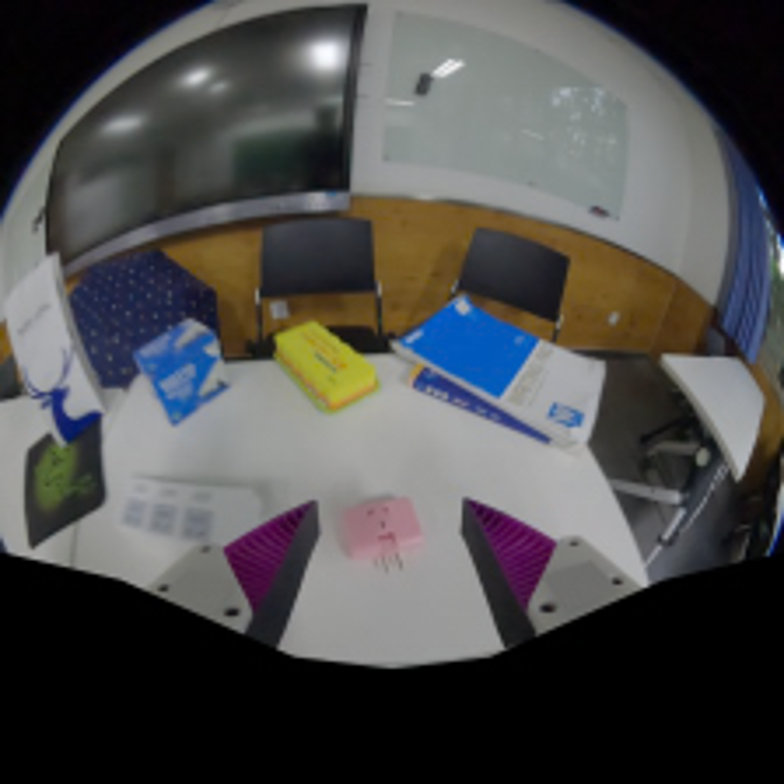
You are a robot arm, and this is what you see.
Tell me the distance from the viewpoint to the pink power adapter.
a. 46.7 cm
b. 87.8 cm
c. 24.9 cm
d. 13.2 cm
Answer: c
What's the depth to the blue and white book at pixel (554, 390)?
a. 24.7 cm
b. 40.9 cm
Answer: b
